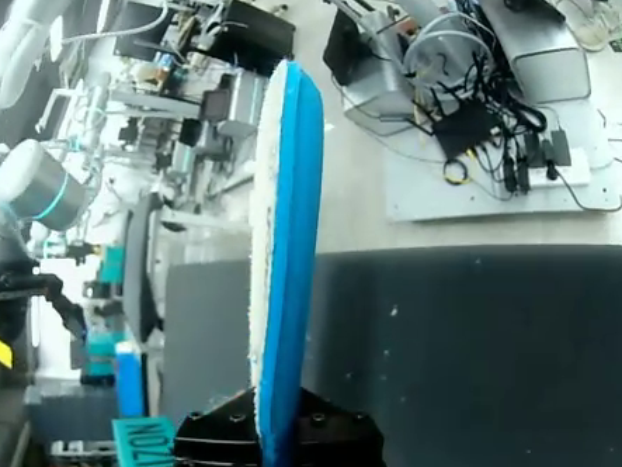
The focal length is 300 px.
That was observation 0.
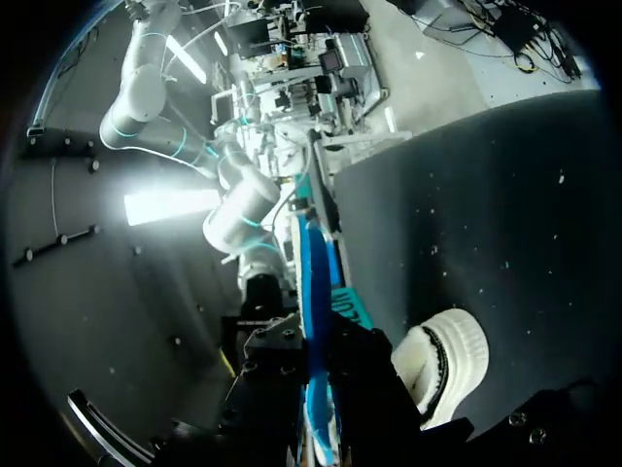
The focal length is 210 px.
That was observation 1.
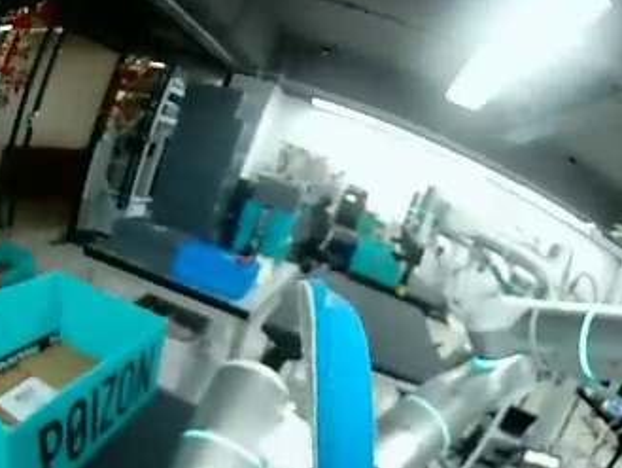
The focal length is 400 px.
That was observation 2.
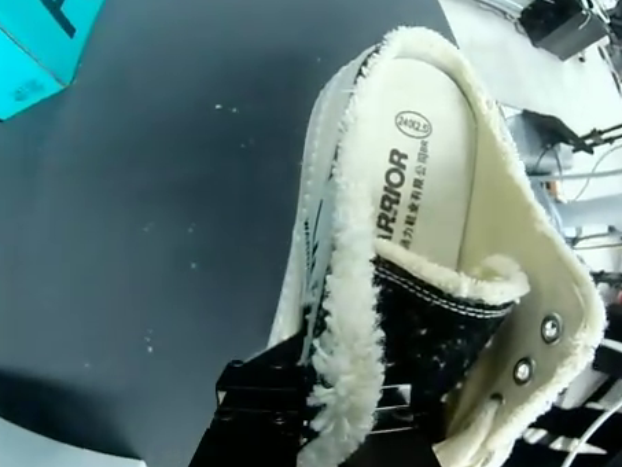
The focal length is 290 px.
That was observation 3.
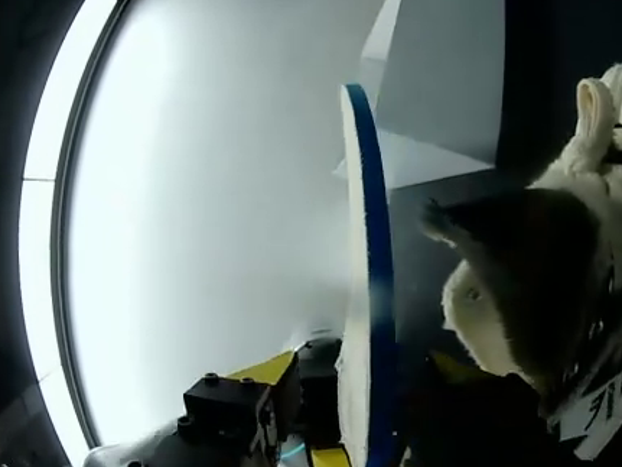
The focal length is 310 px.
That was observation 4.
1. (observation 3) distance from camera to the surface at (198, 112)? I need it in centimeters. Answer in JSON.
{"answer_cm": 20.3}
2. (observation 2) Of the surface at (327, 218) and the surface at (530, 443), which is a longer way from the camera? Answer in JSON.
{"answer": "surface at (327, 218)"}
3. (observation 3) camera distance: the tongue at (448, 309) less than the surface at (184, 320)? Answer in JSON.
{"answer": true}
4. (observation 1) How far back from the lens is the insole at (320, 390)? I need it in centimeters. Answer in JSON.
{"answer_cm": 8.3}
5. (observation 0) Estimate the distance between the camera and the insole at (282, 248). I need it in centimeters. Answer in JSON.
{"answer_cm": 6.4}
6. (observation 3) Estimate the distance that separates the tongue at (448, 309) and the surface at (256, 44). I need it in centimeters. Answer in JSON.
{"answer_cm": 24.8}
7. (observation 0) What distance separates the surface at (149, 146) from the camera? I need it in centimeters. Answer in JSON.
{"answer_cm": 337.9}
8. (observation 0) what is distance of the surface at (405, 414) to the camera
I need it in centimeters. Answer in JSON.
{"answer_cm": 16.5}
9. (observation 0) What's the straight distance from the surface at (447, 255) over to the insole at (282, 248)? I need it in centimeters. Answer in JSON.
{"answer_cm": 14.1}
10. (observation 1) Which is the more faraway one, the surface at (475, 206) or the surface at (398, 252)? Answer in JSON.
{"answer": "surface at (398, 252)"}
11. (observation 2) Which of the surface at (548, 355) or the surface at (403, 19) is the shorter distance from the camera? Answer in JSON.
{"answer": "surface at (548, 355)"}
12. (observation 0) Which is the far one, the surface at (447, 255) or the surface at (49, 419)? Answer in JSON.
{"answer": "surface at (49, 419)"}
